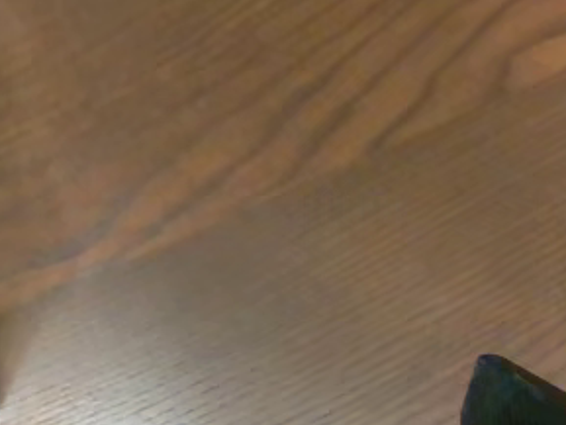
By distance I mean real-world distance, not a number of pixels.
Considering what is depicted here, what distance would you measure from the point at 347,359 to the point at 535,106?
0.163m

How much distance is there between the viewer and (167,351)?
338mm

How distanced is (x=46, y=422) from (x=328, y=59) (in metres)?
0.245

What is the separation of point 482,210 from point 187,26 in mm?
182

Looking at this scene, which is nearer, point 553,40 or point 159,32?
point 159,32

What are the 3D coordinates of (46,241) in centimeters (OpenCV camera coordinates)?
(-12.6, 1.6, 32.4)

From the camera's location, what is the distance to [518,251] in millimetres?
361

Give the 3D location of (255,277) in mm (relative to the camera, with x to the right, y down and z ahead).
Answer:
(-16, 34, 342)

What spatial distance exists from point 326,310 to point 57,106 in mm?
178

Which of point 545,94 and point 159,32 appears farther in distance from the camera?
point 545,94

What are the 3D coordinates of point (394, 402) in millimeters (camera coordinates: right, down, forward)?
(55, 99, 357)

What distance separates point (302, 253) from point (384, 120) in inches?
3.22

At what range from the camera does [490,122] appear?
0.355 m

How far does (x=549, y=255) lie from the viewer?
0.364 meters

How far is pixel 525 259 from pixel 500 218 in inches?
0.98

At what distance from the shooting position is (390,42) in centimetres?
34.5

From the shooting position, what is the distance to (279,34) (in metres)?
0.336

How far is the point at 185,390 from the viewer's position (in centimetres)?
34.0

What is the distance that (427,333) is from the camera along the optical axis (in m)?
0.357

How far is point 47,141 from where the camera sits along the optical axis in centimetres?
32.1
